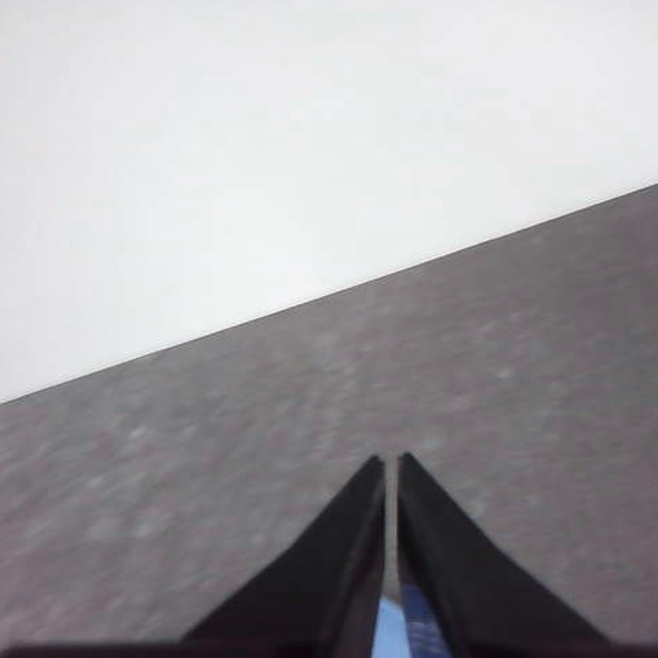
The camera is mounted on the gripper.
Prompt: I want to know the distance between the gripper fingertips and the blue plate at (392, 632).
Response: 0.247 m.

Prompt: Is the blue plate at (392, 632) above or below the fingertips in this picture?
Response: Below.

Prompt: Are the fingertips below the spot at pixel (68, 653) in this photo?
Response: No.

